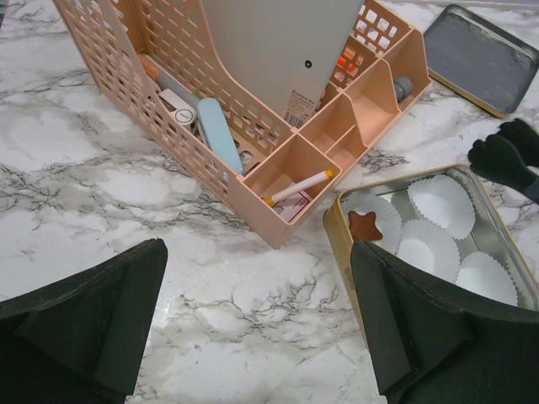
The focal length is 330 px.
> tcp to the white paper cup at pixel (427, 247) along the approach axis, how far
about 13.5 centimeters
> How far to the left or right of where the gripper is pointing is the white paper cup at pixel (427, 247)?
right: 19.5 centimeters
